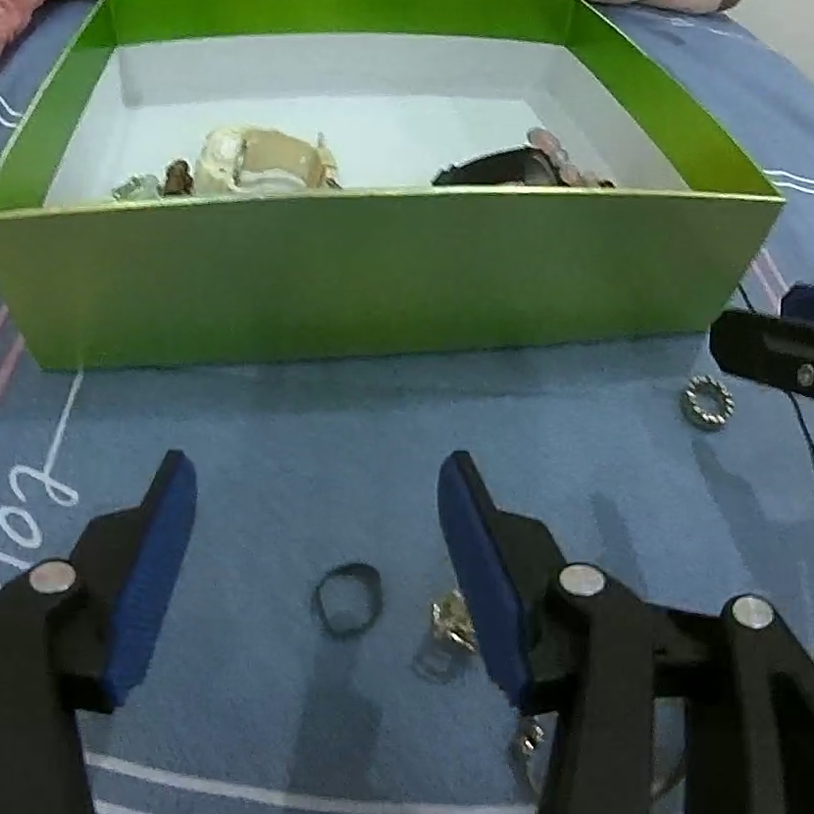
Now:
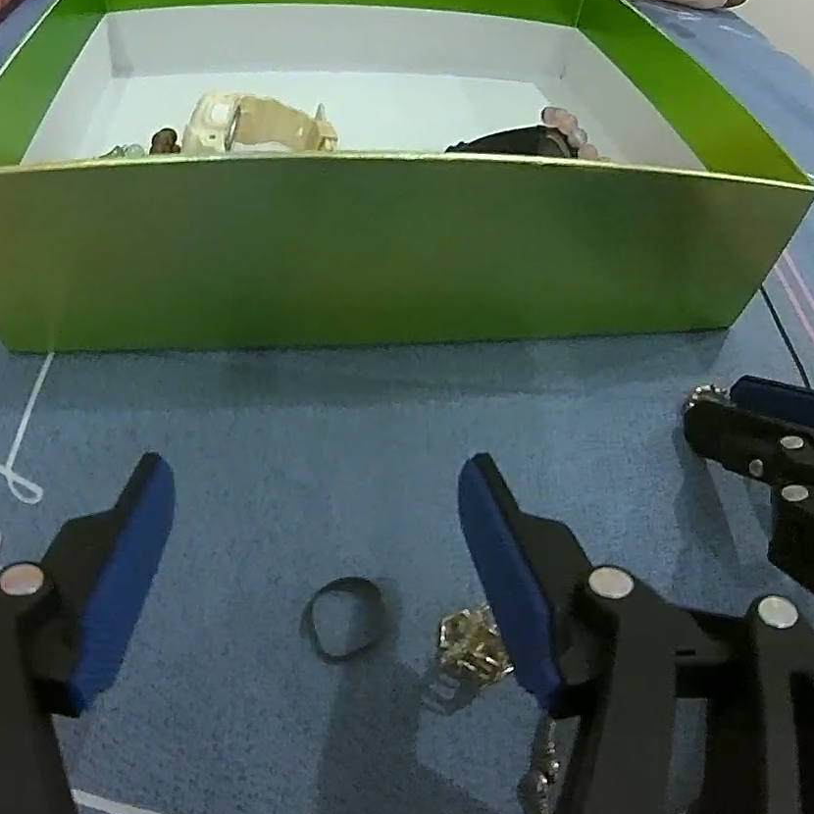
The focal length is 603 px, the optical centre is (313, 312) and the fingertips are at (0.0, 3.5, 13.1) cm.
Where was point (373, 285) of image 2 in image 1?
[372, 303]
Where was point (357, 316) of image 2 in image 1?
[358, 330]
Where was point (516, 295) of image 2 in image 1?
[504, 308]
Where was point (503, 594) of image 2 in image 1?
[476, 591]
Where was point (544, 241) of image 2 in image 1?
[526, 260]
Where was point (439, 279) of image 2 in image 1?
[432, 296]
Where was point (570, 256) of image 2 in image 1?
[550, 272]
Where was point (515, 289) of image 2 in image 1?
[501, 303]
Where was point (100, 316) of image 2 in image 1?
[126, 336]
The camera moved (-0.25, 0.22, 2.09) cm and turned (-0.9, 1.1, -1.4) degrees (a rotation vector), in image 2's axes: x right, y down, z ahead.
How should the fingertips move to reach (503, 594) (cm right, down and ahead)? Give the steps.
In image 1: (476, 591)
Lens distortion: too large to triangulate
Depth ≈ 8.7 cm
Right of the camera ≈ 3.1 cm
Down from the camera ≈ 4.6 cm
Offset = (right, down, depth) - fingertips = (3.1, 4.6, 8.7) - (0.0, 3.5, 13.1) = (3.1, 1.1, -4.4) cm
Is that point where the fingertips would close? maybe
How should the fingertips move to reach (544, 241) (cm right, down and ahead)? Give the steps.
In image 1: (526, 260)
Lens distortion: too large to triangulate
Depth ≈ 16.1 cm
Right of the camera ≈ 6.5 cm
Down from the camera ≈ -2.0 cm
Offset = (right, down, depth) - fingertips = (6.5, -2.0, 16.1) - (0.0, 3.5, 13.1) = (6.5, -5.5, 3.0) cm
Is that point where the fingertips would close? no
